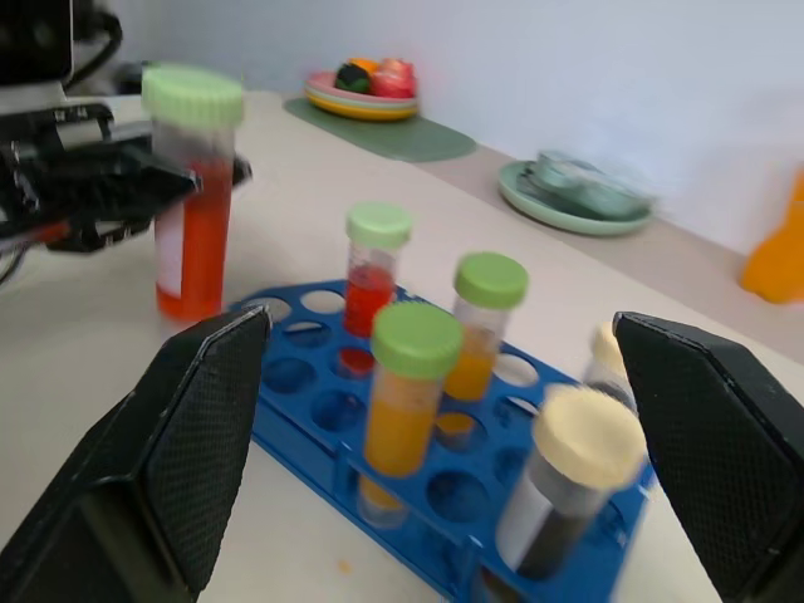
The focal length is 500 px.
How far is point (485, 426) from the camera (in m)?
0.255
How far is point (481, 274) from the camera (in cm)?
23.4
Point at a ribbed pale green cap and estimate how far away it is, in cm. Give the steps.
Location: (189, 97)
Edges: (142, 88), (243, 108)
Size in the image = √((243 − 142)² + (108 − 88)²) = 103 px
True size ≈ 3.5 cm
Depth = focal length × true size ÷ size in the image = 500 × 3.5 ÷ 103 = 17.0 cm
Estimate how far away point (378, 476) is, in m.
0.222
